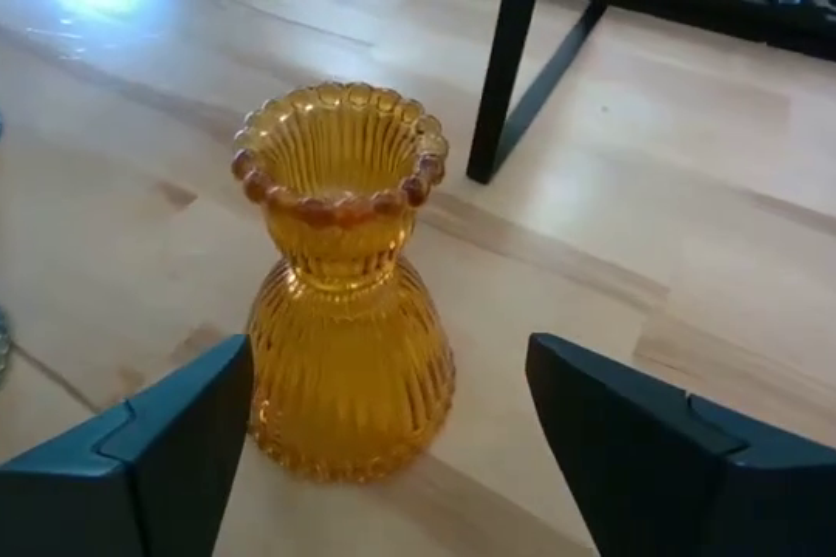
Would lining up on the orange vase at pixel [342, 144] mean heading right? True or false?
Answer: False.
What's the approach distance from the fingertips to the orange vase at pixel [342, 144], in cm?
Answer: Still 2.0 centimeters.
